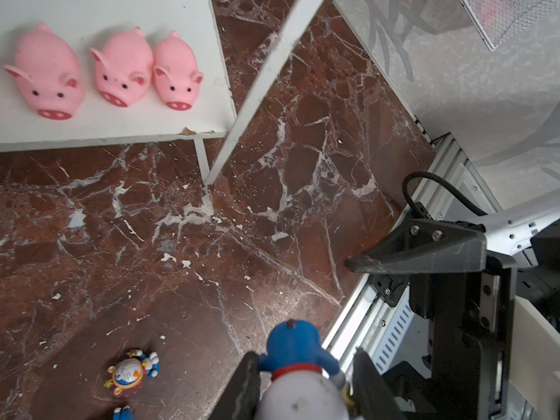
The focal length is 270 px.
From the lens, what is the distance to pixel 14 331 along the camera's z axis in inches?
11.79

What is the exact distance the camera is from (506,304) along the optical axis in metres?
0.15

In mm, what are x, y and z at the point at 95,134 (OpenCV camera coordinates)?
(-126, -49, 205)

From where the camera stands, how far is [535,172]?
21.47 inches

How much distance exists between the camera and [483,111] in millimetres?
541

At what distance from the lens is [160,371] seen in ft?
1.10

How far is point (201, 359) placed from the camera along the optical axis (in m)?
0.35

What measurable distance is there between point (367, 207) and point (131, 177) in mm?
368

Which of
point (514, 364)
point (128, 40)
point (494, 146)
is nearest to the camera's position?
point (514, 364)

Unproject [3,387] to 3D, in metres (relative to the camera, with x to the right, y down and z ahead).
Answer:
(-0.262, 0.159, 0.291)

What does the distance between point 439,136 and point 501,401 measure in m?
0.62

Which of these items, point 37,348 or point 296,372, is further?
point 37,348

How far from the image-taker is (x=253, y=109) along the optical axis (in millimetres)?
204

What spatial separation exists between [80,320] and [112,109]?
0.23 meters

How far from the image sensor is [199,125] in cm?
23.3

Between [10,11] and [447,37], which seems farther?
[447,37]

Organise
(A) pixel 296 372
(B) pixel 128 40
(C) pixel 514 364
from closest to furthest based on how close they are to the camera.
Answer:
1. (A) pixel 296 372
2. (C) pixel 514 364
3. (B) pixel 128 40

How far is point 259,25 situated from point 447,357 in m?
0.51

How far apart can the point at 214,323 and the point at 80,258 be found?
6.50 inches

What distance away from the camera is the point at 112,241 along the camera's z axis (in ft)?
1.12

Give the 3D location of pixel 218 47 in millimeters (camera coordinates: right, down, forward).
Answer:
(-53, -135, 251)

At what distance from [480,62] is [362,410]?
64.2 cm

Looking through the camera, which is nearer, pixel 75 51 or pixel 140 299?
pixel 75 51
